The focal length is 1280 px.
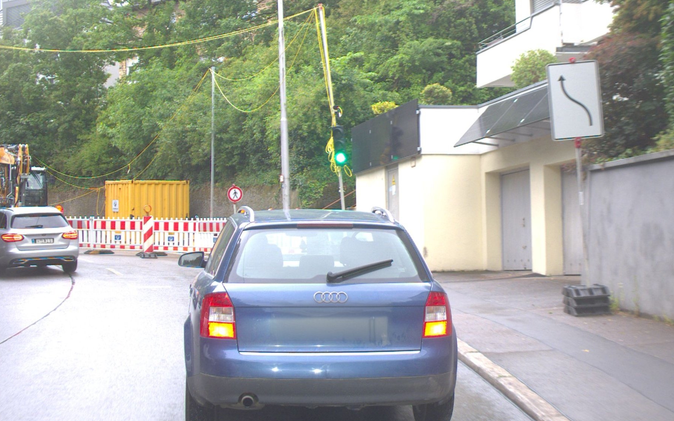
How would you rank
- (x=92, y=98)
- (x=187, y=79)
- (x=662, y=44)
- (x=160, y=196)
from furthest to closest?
(x=92, y=98)
(x=187, y=79)
(x=160, y=196)
(x=662, y=44)

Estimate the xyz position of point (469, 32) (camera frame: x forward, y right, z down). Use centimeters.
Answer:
(3888, 403, -538)

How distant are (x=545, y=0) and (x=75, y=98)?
29.4 metres

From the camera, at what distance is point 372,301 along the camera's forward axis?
7.22 m

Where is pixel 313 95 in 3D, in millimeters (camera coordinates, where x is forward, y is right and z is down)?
(37870, -697, -3374)

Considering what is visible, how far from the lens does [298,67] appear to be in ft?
134

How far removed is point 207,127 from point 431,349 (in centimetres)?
3760

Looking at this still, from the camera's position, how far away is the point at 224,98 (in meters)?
42.5

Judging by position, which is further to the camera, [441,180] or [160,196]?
[160,196]

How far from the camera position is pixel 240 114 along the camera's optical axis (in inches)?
1637

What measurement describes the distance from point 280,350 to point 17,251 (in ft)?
66.8

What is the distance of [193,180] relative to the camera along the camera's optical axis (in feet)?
146

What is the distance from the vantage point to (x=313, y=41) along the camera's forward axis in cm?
4284

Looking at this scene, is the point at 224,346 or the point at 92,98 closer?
the point at 224,346

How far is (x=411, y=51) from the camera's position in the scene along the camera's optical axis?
125 ft

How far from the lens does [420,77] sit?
38133 millimetres

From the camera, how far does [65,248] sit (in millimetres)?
26754

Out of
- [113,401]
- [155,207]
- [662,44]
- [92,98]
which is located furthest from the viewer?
[92,98]

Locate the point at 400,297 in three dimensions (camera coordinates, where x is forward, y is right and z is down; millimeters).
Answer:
(7207, 356, 486)

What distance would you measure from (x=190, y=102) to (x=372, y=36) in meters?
7.49

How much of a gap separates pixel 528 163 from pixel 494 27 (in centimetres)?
1535

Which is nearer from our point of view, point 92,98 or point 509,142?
point 509,142

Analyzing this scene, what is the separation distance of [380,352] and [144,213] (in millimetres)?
37173
